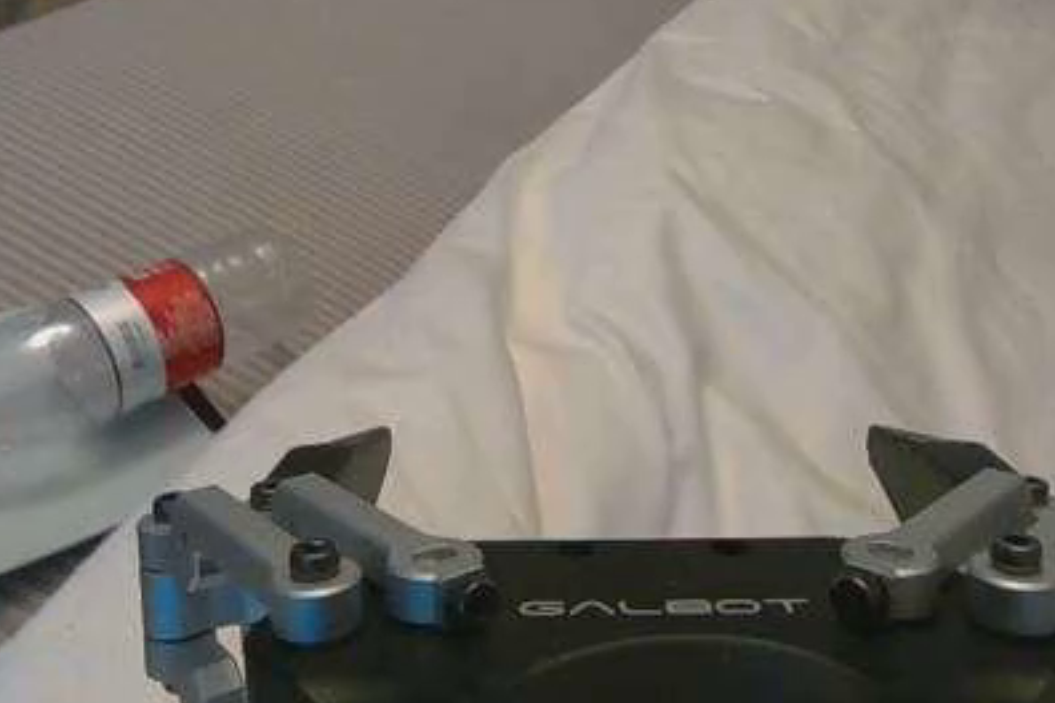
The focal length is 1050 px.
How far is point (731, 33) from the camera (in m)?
0.808
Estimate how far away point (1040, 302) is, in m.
0.574
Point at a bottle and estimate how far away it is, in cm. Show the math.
Location: (65, 368)
Edges: (62, 299), (107, 421)
Apparent span = √((107 - 62)² + (421 - 299)²) = 130 px
Real span ≈ 6.1 cm
Depth = focal length × real span / apparent span = 1050 × 6.1 / 130 = 49.3 cm
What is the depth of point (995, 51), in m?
0.922
